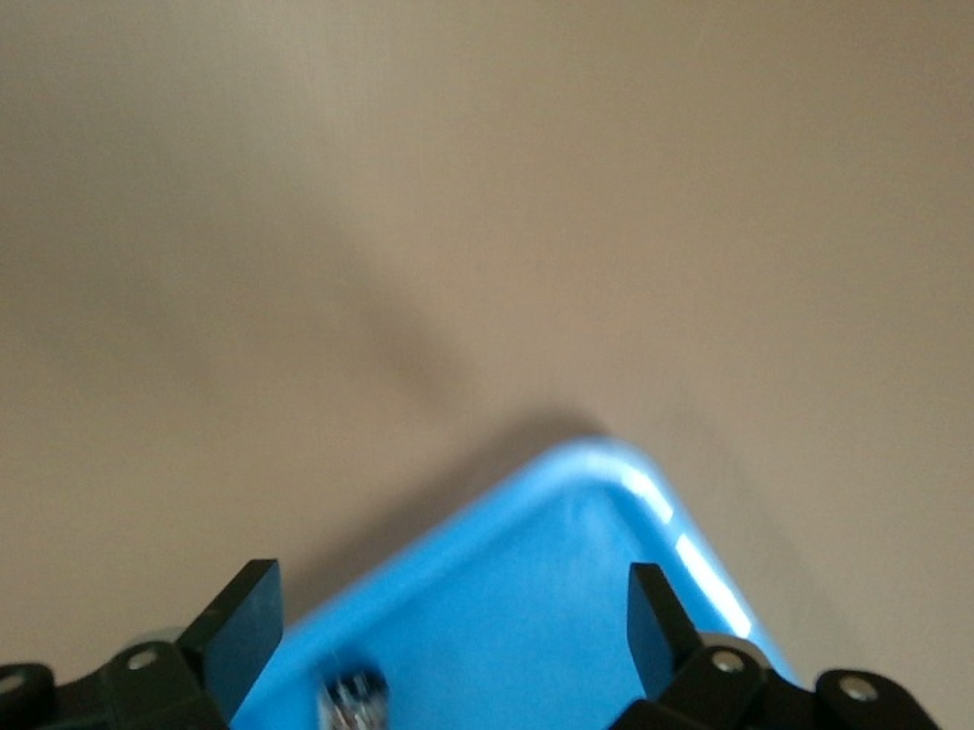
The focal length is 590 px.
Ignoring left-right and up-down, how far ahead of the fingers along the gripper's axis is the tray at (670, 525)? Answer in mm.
82
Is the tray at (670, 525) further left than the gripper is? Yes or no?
no
